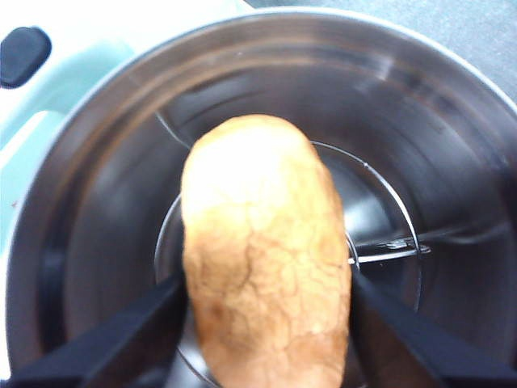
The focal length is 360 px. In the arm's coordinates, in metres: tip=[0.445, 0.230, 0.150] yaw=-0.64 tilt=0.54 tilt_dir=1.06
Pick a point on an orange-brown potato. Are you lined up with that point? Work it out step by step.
Orange-brown potato: pixel (262, 259)
Where the gripper would land: (267, 280)
Error right in the image: about 0.001 m
Error up in the image: about 0.007 m
Image right, in the arm's axes = (cos(yaw), sin(yaw)) = (cos(-0.64), sin(-0.64)) = (0.802, -0.597)
Image up, in the arm's axes = (-sin(yaw), cos(yaw)) = (0.597, 0.802)
Move = error right * image right + error up * image up = 0.001 * (0.802, -0.597) + 0.007 * (0.597, 0.802) = (0.005, 0.005) m
Goal = tip + move = (0.445, 0.230) + (0.005, 0.005) = (0.450, 0.235) m
Distance to move = sqrt(0.005^2 + 0.005^2) = 0.007 m
Lined up (within 0.02 m)? 0.007 < 0.02, so yes
